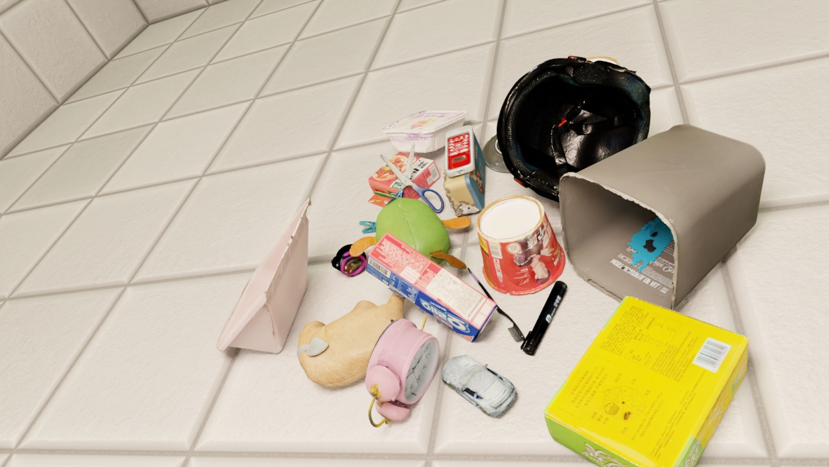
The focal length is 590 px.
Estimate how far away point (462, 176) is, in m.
1.127
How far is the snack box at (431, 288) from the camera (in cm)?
91.3
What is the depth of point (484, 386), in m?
0.809
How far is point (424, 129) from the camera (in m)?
1.272
